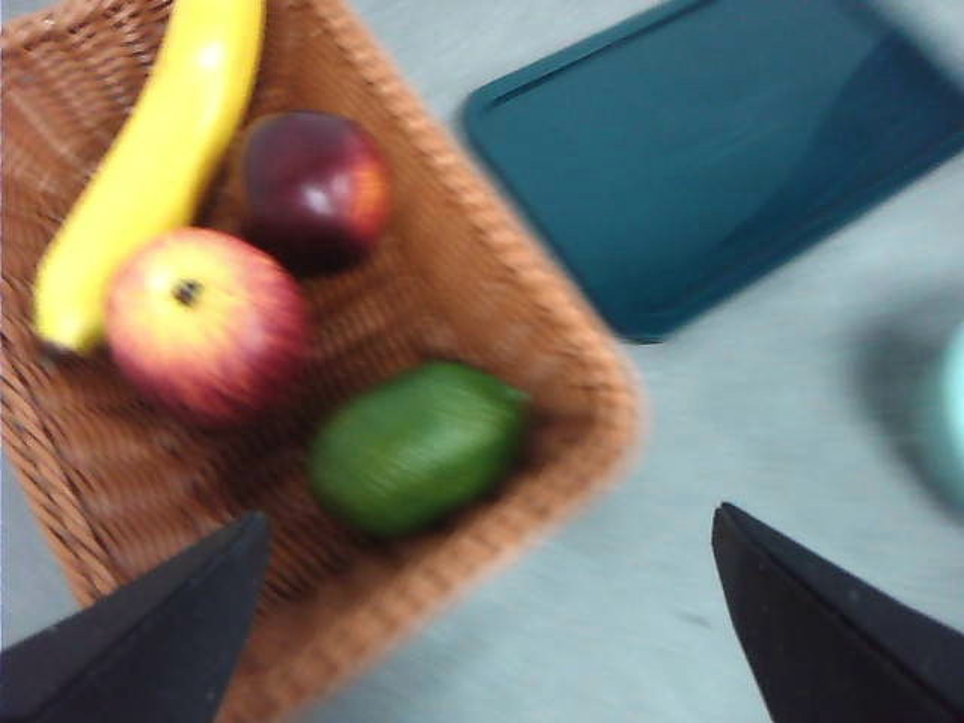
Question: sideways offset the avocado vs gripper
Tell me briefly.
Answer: Roughly 0.03m to the left for the avocado.

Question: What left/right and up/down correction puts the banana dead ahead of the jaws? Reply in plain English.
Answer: 0.15m to the left and 0.05m up in the gripper's own frame.

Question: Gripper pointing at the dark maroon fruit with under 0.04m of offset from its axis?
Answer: No

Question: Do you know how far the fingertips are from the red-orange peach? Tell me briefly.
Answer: It measures 0.17m.

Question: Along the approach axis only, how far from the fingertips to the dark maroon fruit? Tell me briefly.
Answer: About 0.18m, forward only.

